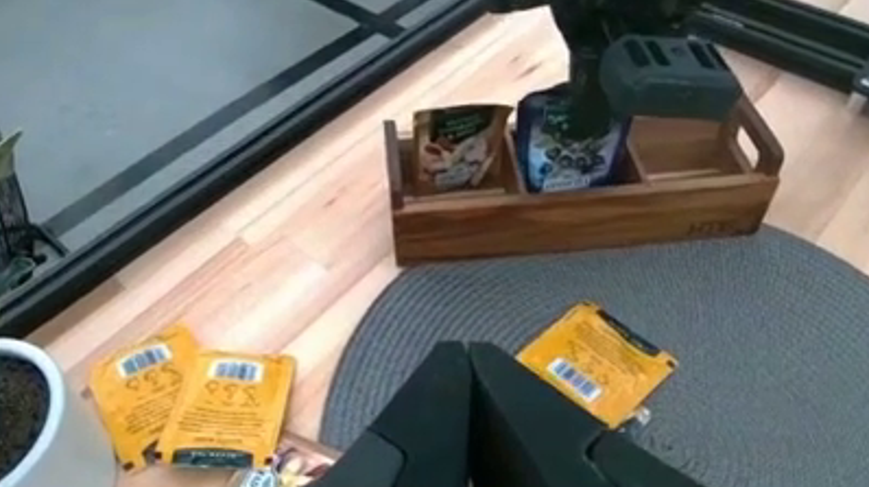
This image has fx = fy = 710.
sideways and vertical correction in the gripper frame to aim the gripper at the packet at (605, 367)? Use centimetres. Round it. right by 10 centimetres, down by 14 centimetres
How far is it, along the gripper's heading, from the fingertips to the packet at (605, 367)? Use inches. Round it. approx. 10 inches
